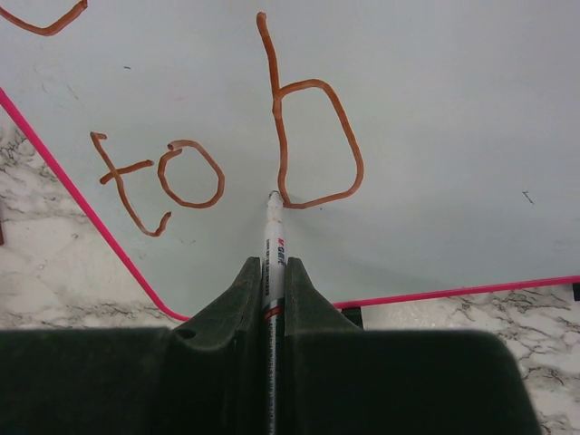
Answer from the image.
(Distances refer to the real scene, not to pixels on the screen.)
The spot at (x=187, y=274) and the spot at (x=558, y=411) are 27 centimetres apart.
Relative to the camera, the spot at (x=364, y=200) sits at a depth of 18 centimetres.
Between the spot at (x=82, y=214) and the spot at (x=3, y=221), the distance is 8 centimetres.
The distance separating the spot at (x=364, y=200) and the spot at (x=131, y=175) is roughly 12 centimetres.
Measured from the camera, the farther of the spot at (x=82, y=214) and the spot at (x=131, y=175) is the spot at (x=82, y=214).
The image puts the spot at (x=399, y=149) at a depth of 17 centimetres.
The spot at (x=558, y=411) has a depth from the camera of 25 centimetres.
In camera coordinates, the spot at (x=3, y=221) has a depth of 30 centimetres.
